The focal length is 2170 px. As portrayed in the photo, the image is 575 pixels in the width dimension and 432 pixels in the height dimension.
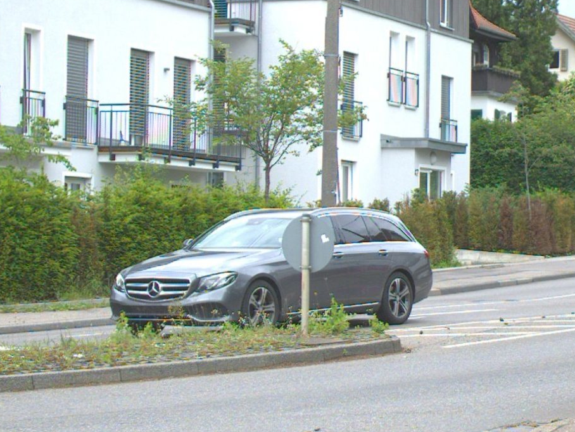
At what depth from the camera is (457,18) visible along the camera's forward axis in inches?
2650

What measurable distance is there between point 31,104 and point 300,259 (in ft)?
78.5

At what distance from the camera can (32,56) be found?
45794 millimetres

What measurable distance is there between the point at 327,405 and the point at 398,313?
10284 mm

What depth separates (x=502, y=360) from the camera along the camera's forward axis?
70.7 ft

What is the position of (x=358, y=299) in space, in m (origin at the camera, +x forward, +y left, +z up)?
(25.77, -0.84, -0.99)

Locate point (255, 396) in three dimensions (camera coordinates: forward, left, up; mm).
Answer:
(17466, 257, -1436)

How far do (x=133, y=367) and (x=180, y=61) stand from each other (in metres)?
33.6

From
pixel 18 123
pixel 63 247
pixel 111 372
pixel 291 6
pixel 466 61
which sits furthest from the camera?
pixel 466 61

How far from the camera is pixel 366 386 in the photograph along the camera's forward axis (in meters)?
18.4

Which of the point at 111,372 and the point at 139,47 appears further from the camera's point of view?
the point at 139,47

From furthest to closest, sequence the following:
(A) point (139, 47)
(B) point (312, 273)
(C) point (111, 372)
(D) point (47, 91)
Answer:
(A) point (139, 47), (D) point (47, 91), (B) point (312, 273), (C) point (111, 372)

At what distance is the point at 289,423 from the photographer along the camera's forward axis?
1547cm

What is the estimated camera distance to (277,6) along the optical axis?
59.8 m

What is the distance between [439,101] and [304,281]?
40892mm

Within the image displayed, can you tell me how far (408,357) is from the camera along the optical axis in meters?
21.8

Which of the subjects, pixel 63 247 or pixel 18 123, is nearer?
pixel 63 247

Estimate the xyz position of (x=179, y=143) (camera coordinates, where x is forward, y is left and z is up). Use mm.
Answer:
(51775, 2574, 1716)

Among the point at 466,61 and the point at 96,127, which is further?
the point at 466,61

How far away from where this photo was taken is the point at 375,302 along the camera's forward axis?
2612 centimetres

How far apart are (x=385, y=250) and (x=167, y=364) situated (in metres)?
8.27

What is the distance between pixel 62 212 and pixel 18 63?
37.5ft

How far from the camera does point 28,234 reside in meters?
33.8
